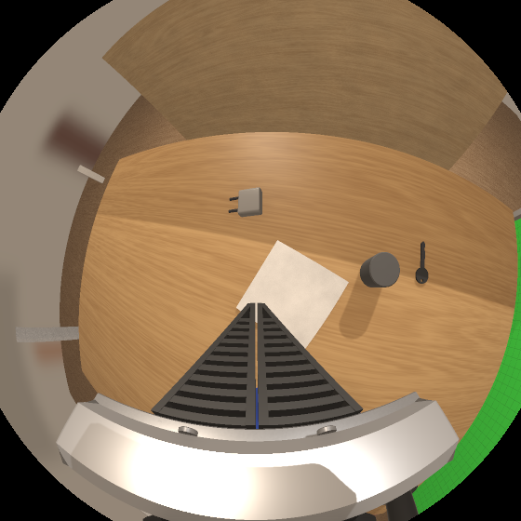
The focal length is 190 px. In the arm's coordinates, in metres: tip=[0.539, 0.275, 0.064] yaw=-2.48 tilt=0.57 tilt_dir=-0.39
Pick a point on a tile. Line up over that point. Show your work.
Tile: at (295, 291)
Going straight down, the gripper lands at: (286, 300)
Gap right in the image: about 0.011 m
Gap up in the image: about 0.011 m
Image right, in the arm's axes = (cos(yaw), sin(yaw)) = (cos(-2.48), sin(-2.48)) = (-0.789, -0.614)
Image up, in the arm's axes = (-sin(yaw), cos(yaw)) = (0.614, -0.789)
Move = gap right * image right + gap up * image up = 0.011 * (-0.789, -0.614) + 0.011 * (0.614, -0.789) = (-0.002, -0.015) m
New position = tip + move = (0.539, 0.275) + (-0.002, -0.015) = (0.537, 0.260) m
Length of the move = sqrt((-0.002)^2 + (-0.015)^2) = 0.015 m
Already lined up (within 0.02 m)? 0.015 < 0.02, so yes
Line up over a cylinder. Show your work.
Cylinder: at (380, 271)
Going straight down, the gripper lands at: (286, 300)
Gap right in the image: about 0.099 m
Gap up in the image: about 0.027 m
Image right, in the arm's axes = (cos(yaw), sin(yaw)) = (cos(-2.48), sin(-2.48)) = (-0.789, -0.614)
Image up, in the arm's axes = (-sin(yaw), cos(yaw)) = (0.614, -0.789)
Move = gap right * image right + gap up * image up = 0.099 * (-0.789, -0.614) + 0.027 * (0.614, -0.789) = (-0.062, -0.082) m
New position = tip + move = (0.539, 0.275) + (-0.062, -0.082) = (0.477, 0.193) m
Length of the move = sqrt((-0.062)^2 + (-0.082)^2) = 0.103 m
Already lined up (within 0.02 m)? 0.103 >= 0.02, so no
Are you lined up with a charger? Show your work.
Charger: at (248, 202)
Going straight down, the gripper lands at: (286, 300)
Gap right in the image: about -0.044 m
Gap up in the image: about 0.124 m
Image right, in the arm's axes = (cos(yaw), sin(yaw)) = (cos(-2.48), sin(-2.48)) = (-0.789, -0.614)
Image up, in the arm's axes = (-sin(yaw), cos(yaw)) = (0.614, -0.789)
Move = gap right * image right + gap up * image up = -0.044 * (-0.789, -0.614) + 0.124 * (0.614, -0.789) = (0.111, -0.071) m
New position = tip + move = (0.539, 0.275) + (0.111, -0.071) = (0.650, 0.204) m
Length of the move = sqrt(0.111^2 + (-0.071)^2) = 0.132 m
Lined up (within 0.02 m)? 0.132 >= 0.02, so no
